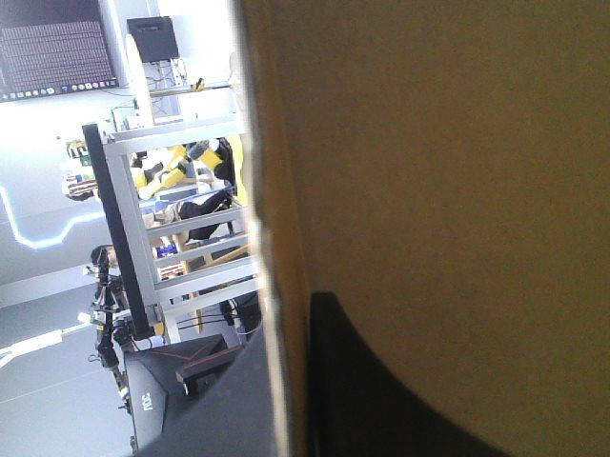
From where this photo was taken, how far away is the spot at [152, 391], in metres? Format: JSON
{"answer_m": 1.94}
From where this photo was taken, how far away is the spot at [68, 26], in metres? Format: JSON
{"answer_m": 3.68}
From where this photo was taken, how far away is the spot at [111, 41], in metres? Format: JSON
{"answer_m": 3.83}
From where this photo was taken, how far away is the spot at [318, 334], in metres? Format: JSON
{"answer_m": 0.09}
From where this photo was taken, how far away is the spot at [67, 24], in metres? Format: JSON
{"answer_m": 3.68}
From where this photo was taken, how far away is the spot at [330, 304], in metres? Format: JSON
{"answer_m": 0.11}
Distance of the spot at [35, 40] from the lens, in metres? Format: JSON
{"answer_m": 3.61}
